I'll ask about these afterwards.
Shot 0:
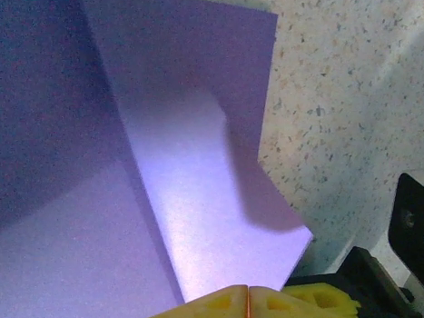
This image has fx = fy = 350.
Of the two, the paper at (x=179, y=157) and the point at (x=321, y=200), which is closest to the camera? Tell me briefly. The paper at (x=179, y=157).
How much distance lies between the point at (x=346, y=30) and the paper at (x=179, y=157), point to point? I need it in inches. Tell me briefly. About 3.7 inches.
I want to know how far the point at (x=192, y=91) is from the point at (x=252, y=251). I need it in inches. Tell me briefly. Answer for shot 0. I'd say 2.8 inches.
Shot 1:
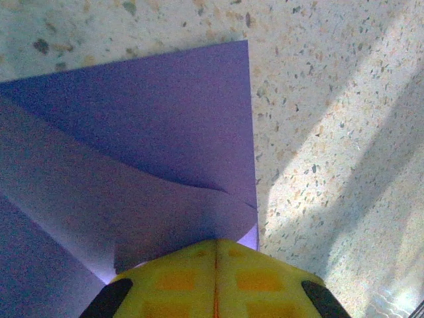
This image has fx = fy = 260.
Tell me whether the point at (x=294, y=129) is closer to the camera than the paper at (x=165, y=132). No.
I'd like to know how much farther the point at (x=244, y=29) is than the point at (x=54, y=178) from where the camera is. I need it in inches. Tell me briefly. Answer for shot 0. The point at (x=244, y=29) is farther by 0.9 inches.
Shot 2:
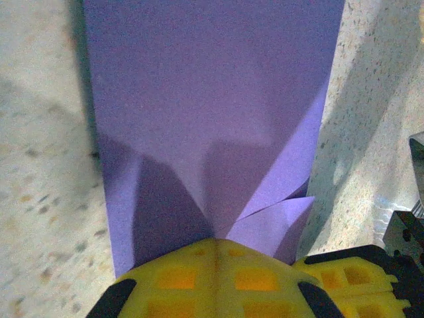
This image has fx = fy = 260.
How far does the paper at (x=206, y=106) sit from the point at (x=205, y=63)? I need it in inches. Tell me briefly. Somewhere around 0.5 inches.
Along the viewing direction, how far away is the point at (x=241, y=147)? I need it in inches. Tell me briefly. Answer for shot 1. Estimated at 3.3 inches.
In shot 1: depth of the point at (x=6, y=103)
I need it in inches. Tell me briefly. Looks like 1.9 inches.
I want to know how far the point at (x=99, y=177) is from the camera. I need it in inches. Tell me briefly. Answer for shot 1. About 2.4 inches.
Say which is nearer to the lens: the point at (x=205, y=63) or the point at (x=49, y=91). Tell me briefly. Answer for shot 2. The nearer one is the point at (x=49, y=91).
